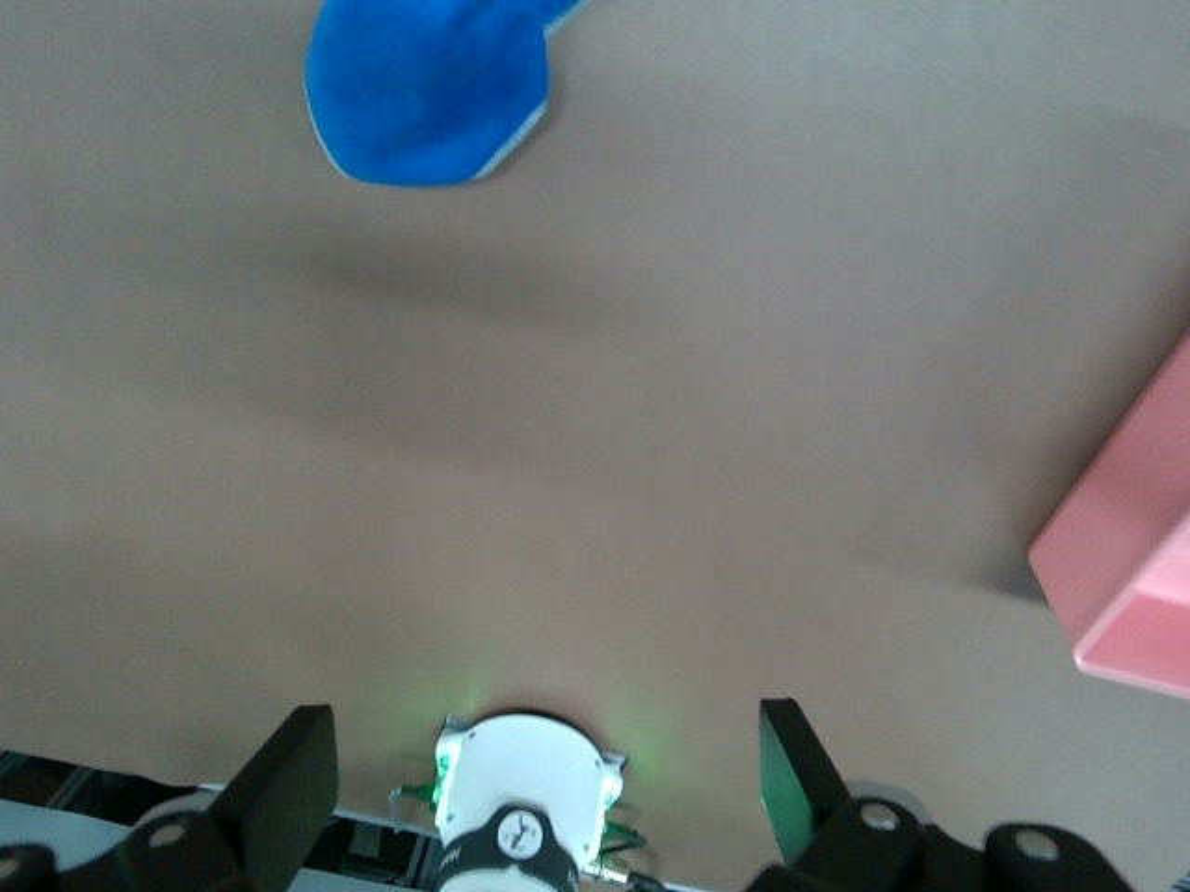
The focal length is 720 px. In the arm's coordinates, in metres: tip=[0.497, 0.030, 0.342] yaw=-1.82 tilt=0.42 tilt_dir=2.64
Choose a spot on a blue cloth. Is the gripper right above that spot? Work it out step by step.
Blue cloth: pixel (423, 88)
Where the gripper would land: (637, 273)
Gap right in the image ~ -0.113 m
Gap up in the image ~ 0.111 m
Image right, in the arm's axes = (cos(yaw), sin(yaw)) = (cos(-1.82), sin(-1.82)) = (-0.247, -0.969)
Image up, in the arm's axes = (-sin(yaw), cos(yaw)) = (0.969, -0.247)
Move = gap right * image right + gap up * image up = -0.113 * (-0.247, -0.969) + 0.111 * (0.969, -0.247) = (0.135, 0.082) m
Target = tip + move = (0.497, 0.030) + (0.135, 0.082) = (0.632, 0.112) m
Length of the move = sqrt(0.135**2 + 0.082**2) = 0.158 m
Lined up (within 0.02 m)? 0.158 >= 0.02, so no
